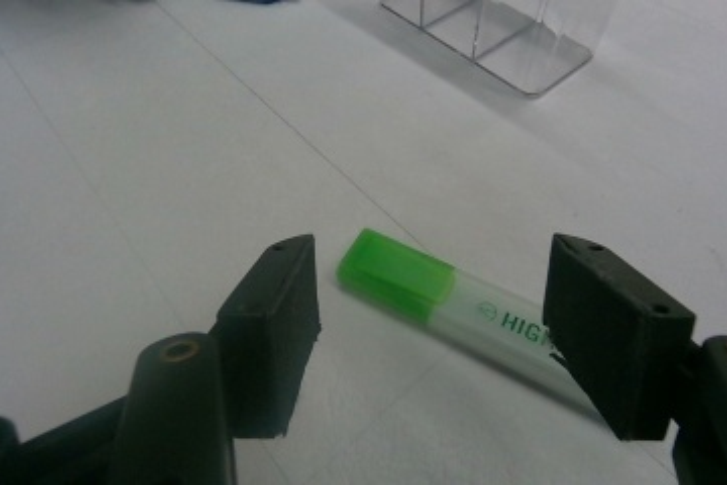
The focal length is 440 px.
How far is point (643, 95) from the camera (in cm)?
22.9
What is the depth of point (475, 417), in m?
0.148
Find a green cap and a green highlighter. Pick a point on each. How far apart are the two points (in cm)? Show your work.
Green cap: pixel (386, 271), depth ≈ 16.2 cm
Green highlighter: pixel (467, 310), depth ≈ 15.4 cm
Offset in the image plane ≈ 3.1 cm
Depth offset = 16.2 - 15.4 = 0.8 cm
Straight-line distance = √(offset in the image plane² + depth offset²) = √(3.1² + 0.8²) = 3.2 cm
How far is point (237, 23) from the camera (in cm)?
27.3
